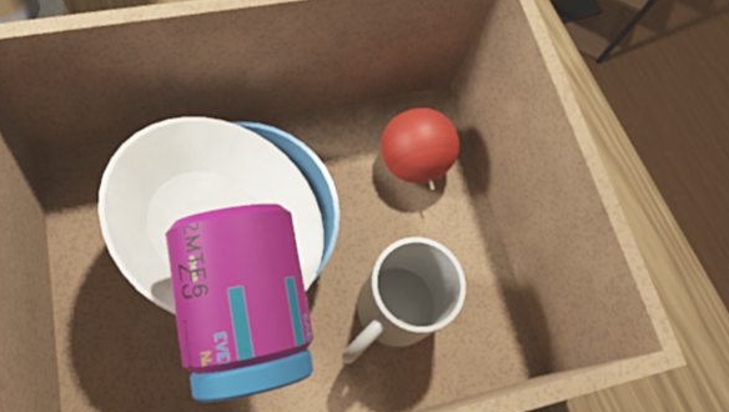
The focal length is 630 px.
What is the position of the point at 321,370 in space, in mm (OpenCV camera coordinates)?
(-34, 131, 511)

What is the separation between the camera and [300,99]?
56.2 centimetres

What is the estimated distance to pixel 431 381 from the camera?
520 millimetres

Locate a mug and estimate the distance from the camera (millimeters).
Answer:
(408, 294), 537 millimeters

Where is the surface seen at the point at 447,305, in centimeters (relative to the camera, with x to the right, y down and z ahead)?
(6.4, 7.6, 49.0)

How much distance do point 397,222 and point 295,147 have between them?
0.12 metres

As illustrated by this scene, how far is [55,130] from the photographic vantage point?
1.662 ft

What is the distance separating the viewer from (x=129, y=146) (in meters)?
0.44

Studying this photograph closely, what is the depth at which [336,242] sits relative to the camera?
547 mm

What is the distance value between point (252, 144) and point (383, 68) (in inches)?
5.37

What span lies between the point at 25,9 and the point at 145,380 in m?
0.33

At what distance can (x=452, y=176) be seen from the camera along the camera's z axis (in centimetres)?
58.3

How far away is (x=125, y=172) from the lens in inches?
17.09

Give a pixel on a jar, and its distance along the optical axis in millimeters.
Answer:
(240, 300), 346 millimeters

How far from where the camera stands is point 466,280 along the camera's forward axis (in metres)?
0.55
